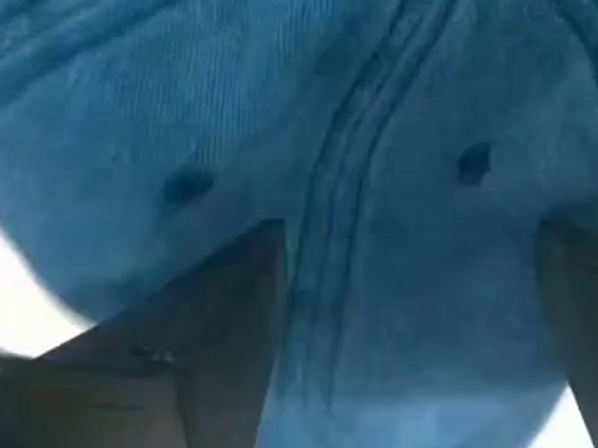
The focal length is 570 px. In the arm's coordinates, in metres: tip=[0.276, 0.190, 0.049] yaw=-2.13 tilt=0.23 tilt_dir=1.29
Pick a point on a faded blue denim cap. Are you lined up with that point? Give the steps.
Faded blue denim cap: pixel (421, 37)
Going straight down, the gripper lands at: (418, 243)
Gap right in the image ≈ -0.001 m
Gap up in the image ≈ 0.038 m
Image right, in the arm's axes = (cos(yaw), sin(yaw)) = (cos(-2.13), sin(-2.13)) = (-0.531, -0.848)
Image up, in the arm's axes = (-sin(yaw), cos(yaw)) = (0.848, -0.531)
Move = gap right * image right + gap up * image up = -0.001 * (-0.531, -0.848) + 0.038 * (0.848, -0.531) = (0.033, -0.019) m
New position = tip + move = (0.276, 0.190) + (0.033, -0.019) = (0.309, 0.171) m
Distance to move = sqrt(0.033^2 + (-0.019)^2) = 0.038 m
Lined up (within 0.02 m)? 0.038 >= 0.02, so no
